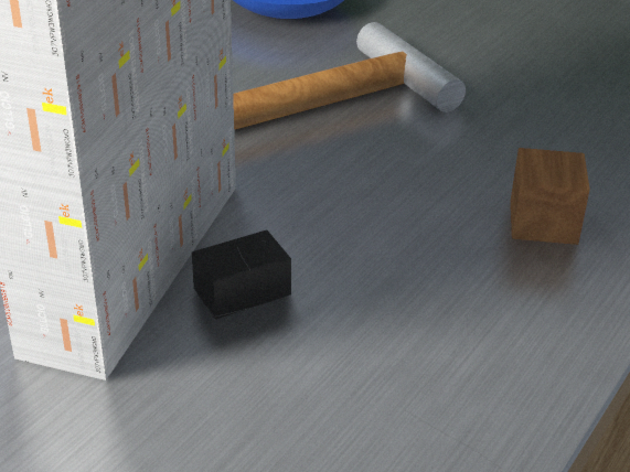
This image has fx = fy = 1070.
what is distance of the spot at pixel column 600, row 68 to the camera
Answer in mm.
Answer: 856mm or so.
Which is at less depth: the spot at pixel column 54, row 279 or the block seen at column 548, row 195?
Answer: The spot at pixel column 54, row 279 sits closer.
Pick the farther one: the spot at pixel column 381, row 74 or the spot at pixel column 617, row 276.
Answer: The farther one is the spot at pixel column 381, row 74.
